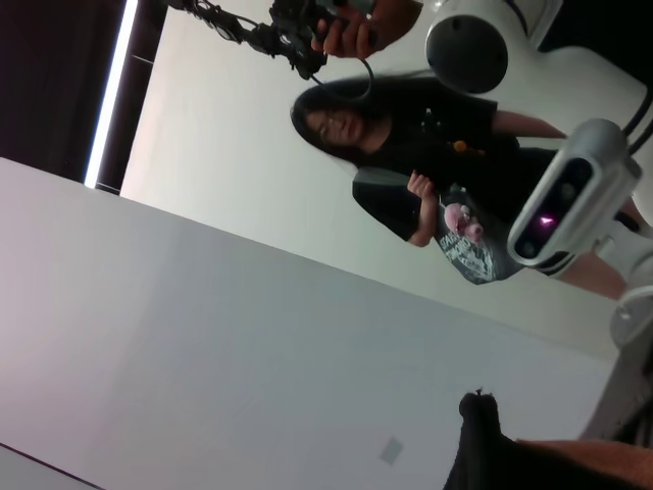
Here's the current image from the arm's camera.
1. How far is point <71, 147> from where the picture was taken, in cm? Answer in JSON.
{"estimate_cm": 306.4}
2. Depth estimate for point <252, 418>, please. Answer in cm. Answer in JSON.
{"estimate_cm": 85.2}
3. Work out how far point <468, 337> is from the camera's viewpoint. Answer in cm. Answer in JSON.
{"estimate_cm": 80.5}
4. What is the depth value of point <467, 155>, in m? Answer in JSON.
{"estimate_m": 1.862}
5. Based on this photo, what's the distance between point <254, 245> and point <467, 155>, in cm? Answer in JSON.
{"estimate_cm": 115.2}
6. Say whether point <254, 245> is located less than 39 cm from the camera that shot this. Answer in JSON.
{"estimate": false}
